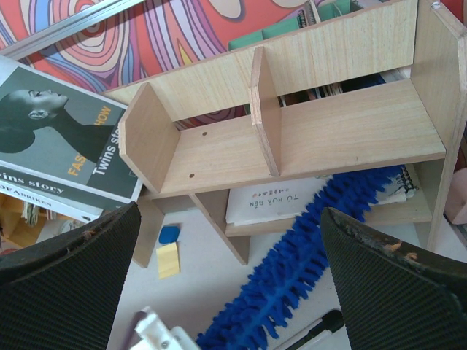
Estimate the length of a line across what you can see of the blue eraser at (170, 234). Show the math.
Real span ≈ 4.6 cm
Endpoints: (159, 234), (178, 234)
Apparent span = 178 - 159 = 19 px
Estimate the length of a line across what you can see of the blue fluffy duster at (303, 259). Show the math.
Real span ≈ 6.5 cm
Endpoints: (280, 240), (321, 273)
Apparent span = √((321 - 280)² + (273 - 240)²) = 53 px
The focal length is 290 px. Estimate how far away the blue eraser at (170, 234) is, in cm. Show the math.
Depth = focal length × real span / apparent span = 290 × 4.6 / 19 = 70.2 cm
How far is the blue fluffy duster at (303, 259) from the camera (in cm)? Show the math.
Depth = focal length × real span / apparent span = 290 × 6.5 / 53 = 35.6 cm
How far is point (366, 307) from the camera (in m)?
0.099
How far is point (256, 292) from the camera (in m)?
0.352
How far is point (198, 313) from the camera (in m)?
0.553
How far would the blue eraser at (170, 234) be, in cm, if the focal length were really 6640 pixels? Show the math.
Depth = focal length × real span / apparent span = 6640 × 4.6 / 19 = 1607.6 cm
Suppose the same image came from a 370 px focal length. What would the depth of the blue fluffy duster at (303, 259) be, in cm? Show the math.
Depth = focal length × real span / apparent span = 370 × 6.5 / 53 = 45.4 cm
